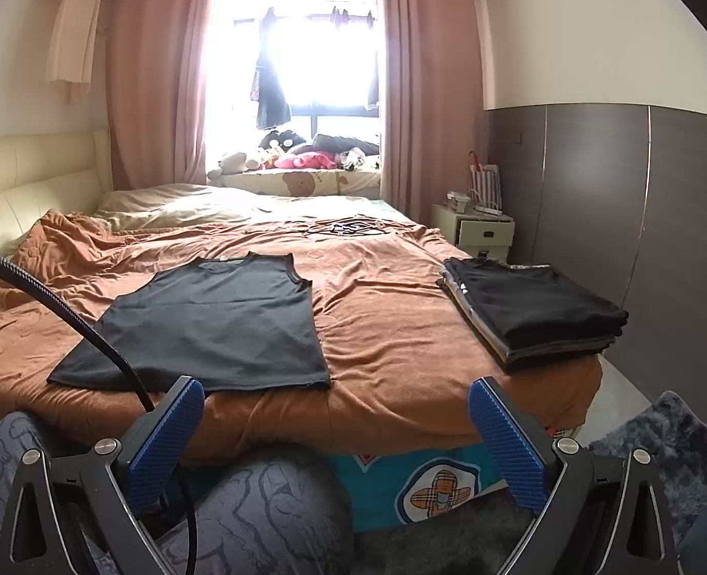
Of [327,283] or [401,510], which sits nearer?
[401,510]

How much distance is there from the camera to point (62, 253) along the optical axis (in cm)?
79.7

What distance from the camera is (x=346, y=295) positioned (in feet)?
2.25

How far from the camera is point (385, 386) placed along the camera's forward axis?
0.42m

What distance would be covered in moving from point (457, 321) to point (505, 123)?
1.78 metres

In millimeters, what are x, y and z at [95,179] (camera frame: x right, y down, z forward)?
(-1572, -676, 1450)

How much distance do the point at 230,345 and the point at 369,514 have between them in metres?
0.36

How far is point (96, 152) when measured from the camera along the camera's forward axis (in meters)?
1.41

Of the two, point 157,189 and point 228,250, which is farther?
point 157,189

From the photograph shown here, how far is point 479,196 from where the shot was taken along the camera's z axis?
6.174 ft

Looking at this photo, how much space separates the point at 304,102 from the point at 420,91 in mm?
858

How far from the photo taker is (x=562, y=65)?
3.750ft

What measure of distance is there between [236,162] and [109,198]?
2.767 ft

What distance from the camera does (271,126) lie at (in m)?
2.02

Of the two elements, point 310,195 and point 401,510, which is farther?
point 310,195

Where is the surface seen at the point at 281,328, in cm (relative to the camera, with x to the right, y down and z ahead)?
(-12.0, 6.9, 53.7)

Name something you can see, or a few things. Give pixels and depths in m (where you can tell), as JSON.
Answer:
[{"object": "bedside cabinet", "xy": [476, 233], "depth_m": 1.736}, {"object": "orange-brown bed cover", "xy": [392, 333], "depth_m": 0.541}, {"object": "cable", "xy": [44, 297]}, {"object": "dark rug", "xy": [663, 445]}]

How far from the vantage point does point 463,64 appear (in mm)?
1680
